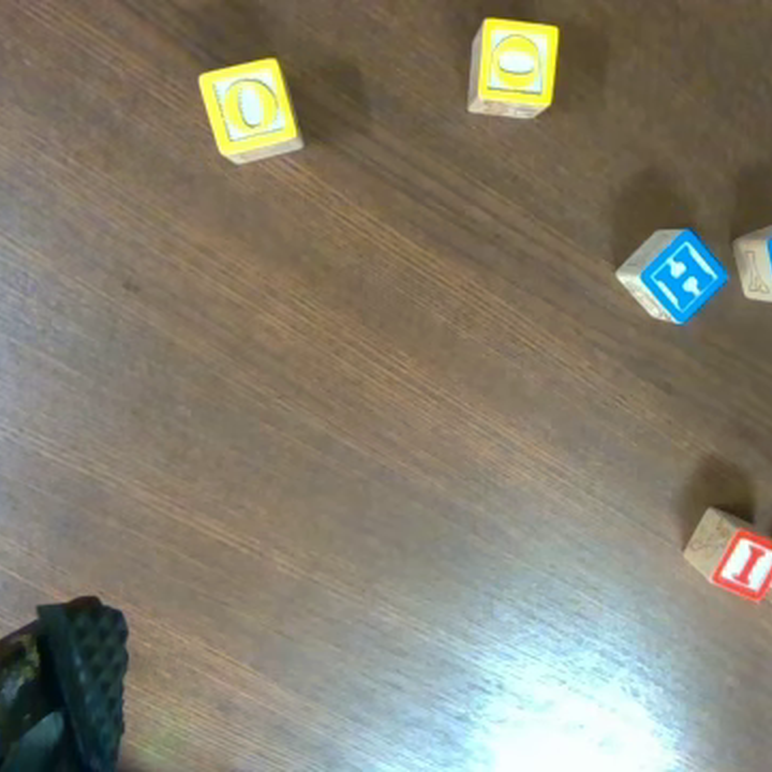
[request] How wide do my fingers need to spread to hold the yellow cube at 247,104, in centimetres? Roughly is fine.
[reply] 3 centimetres
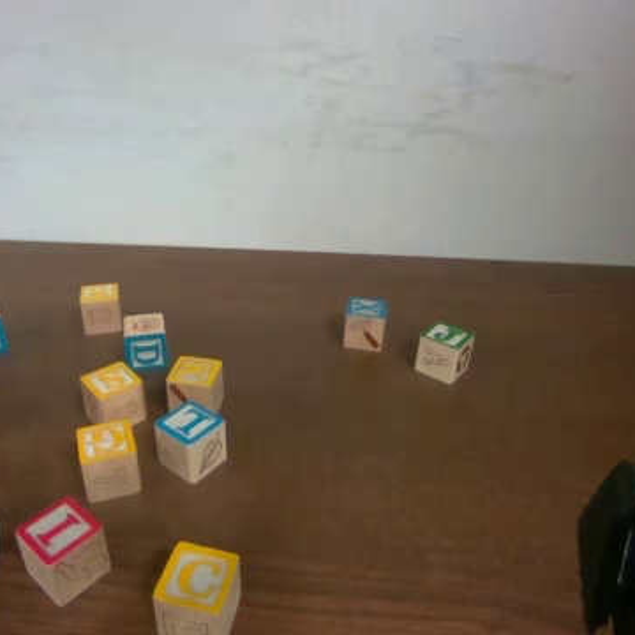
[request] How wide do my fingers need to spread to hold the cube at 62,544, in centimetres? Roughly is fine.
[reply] 4 centimetres
